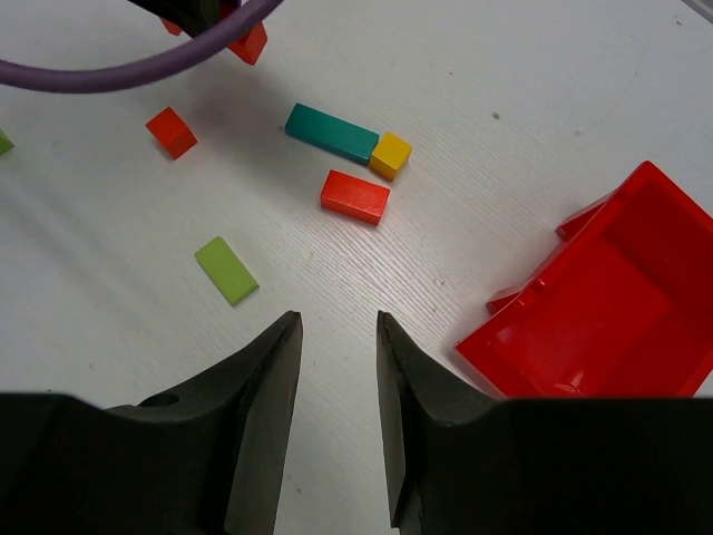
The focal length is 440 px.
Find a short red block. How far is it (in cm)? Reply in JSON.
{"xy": [354, 197], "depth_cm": 33.9}
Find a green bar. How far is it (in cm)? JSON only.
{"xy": [313, 127], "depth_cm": 36.0}
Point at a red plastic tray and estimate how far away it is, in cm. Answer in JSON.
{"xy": [609, 318], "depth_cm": 35.0}
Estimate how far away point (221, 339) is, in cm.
33.8
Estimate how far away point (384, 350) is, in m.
0.12
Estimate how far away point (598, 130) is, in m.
0.38
